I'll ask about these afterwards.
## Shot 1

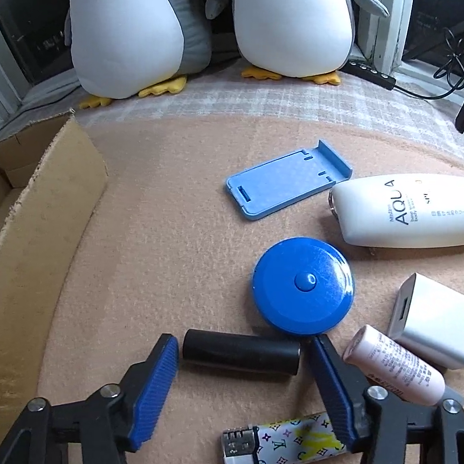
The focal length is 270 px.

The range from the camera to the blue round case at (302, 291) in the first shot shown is 12.0 centimeters.
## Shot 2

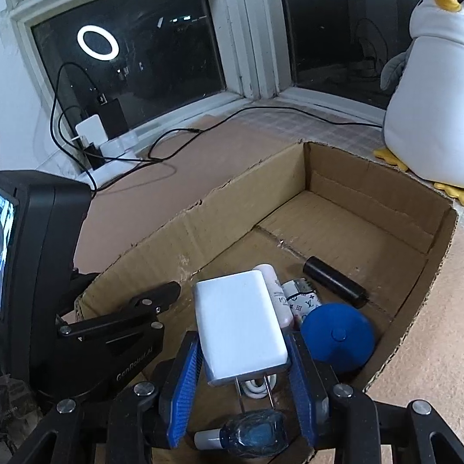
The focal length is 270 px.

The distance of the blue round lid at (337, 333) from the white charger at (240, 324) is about 7.7 centimeters.
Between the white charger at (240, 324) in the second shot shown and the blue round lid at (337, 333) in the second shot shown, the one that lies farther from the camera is the blue round lid.
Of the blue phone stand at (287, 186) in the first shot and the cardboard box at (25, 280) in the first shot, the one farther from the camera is the blue phone stand.
